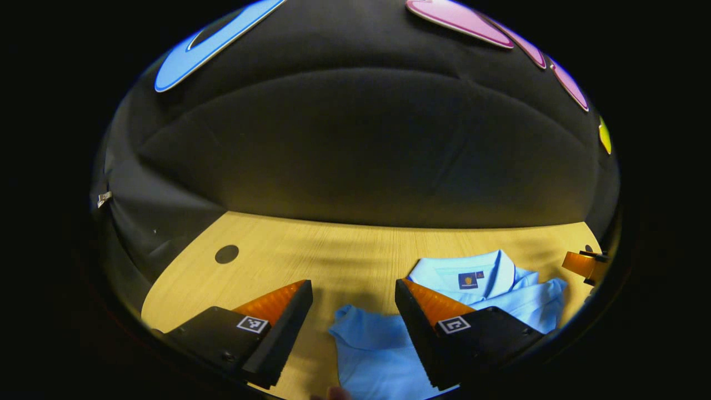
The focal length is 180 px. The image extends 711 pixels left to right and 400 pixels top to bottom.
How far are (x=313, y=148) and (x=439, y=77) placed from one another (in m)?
0.151

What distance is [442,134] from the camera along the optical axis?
0.143m

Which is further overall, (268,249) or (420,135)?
(268,249)

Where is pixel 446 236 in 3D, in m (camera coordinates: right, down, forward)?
(0.162, 0.070, 0.279)

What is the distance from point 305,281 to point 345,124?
165 millimetres

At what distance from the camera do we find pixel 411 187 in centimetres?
21.3

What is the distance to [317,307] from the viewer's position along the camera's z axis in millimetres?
181

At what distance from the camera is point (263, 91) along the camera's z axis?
124mm

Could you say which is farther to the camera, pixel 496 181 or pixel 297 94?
pixel 496 181

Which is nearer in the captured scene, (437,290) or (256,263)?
(437,290)

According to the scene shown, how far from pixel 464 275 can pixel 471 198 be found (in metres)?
0.124

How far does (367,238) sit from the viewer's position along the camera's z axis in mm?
297

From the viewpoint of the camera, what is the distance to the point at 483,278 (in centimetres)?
18.2

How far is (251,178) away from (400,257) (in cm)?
26.9

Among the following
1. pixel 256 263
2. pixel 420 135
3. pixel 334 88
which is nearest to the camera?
pixel 334 88

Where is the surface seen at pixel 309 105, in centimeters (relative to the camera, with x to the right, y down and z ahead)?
(-4.2, -10.1, 13.8)

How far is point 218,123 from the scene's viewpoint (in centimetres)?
15.2

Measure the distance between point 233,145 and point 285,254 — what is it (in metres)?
0.206

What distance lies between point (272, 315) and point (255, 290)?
167 mm

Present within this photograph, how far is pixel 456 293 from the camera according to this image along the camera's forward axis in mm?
173

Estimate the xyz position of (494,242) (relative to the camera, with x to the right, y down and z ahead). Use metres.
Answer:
(0.251, 0.083, 0.239)

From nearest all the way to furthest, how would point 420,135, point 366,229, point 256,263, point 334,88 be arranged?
point 334,88, point 420,135, point 256,263, point 366,229

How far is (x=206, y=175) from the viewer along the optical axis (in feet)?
0.818
